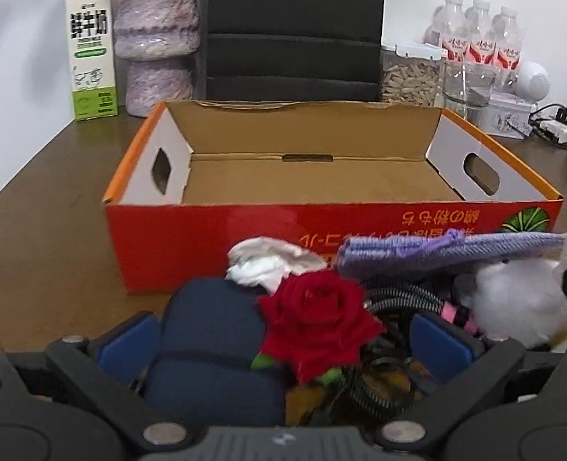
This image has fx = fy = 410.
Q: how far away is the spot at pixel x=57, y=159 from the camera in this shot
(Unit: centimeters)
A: 45.8 centimeters
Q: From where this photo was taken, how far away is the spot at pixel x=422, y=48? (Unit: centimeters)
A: 55.9 centimeters
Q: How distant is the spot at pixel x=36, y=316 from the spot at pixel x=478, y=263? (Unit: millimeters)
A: 289 millimeters
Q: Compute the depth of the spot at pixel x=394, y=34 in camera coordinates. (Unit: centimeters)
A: 65.0 centimeters
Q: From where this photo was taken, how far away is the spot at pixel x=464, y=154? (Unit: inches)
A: 16.1 inches
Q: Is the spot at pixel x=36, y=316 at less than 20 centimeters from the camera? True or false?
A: False
